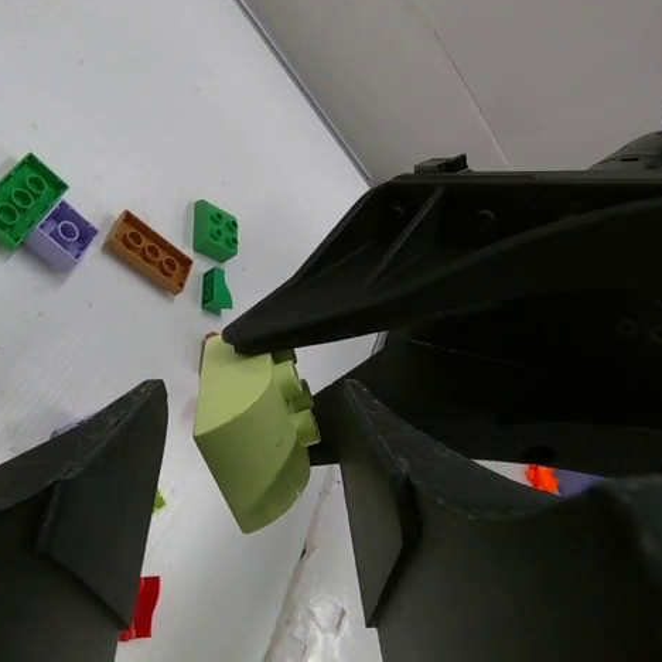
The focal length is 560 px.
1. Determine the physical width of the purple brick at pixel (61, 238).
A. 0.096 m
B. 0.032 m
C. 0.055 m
B
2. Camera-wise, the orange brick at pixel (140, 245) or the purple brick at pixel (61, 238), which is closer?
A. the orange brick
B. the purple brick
B
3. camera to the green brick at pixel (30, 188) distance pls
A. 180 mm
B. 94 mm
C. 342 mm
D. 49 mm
C
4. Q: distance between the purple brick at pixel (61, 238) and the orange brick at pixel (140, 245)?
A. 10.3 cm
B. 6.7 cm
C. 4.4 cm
B
